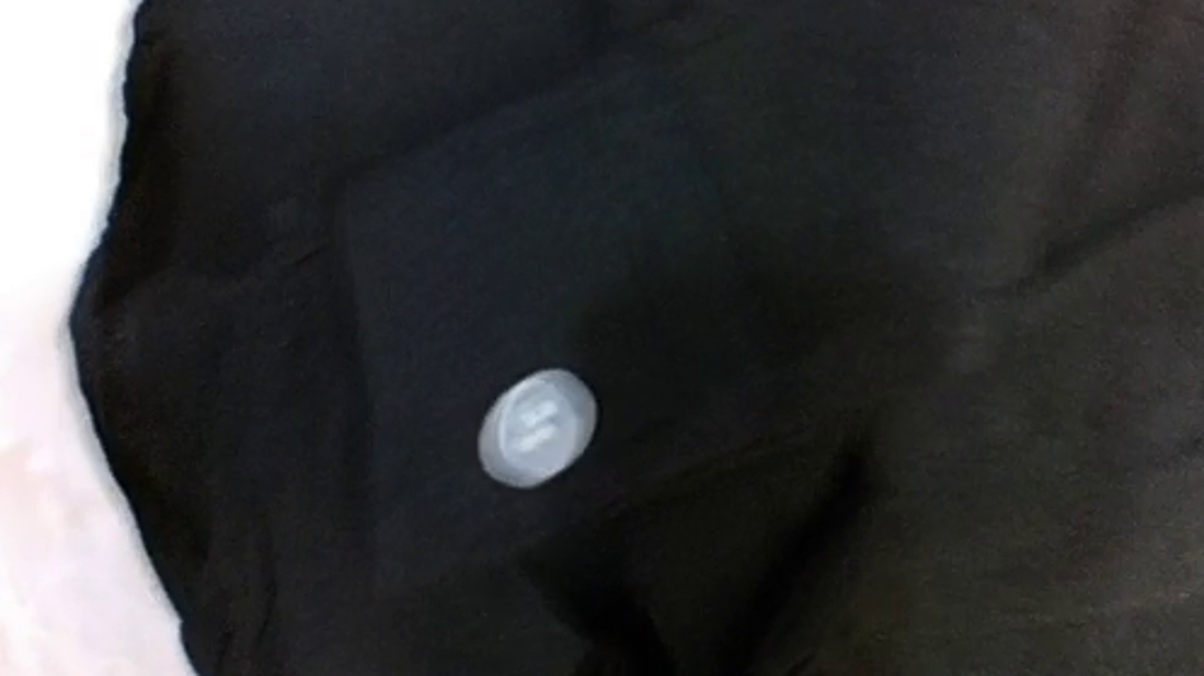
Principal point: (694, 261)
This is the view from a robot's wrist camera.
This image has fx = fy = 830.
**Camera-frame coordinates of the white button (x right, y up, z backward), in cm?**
(-2.2, -2.4, -11.3)

